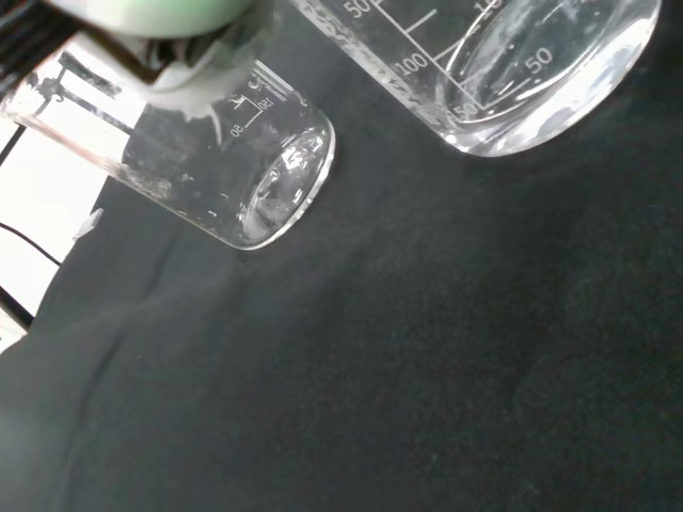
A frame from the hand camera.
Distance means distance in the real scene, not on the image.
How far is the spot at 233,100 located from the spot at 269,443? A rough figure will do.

~4 inches

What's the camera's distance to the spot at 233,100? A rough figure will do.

~9 inches

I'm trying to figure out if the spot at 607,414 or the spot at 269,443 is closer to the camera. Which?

The spot at 607,414

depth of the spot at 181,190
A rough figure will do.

~9 inches

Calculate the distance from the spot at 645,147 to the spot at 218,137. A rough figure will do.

~5 inches

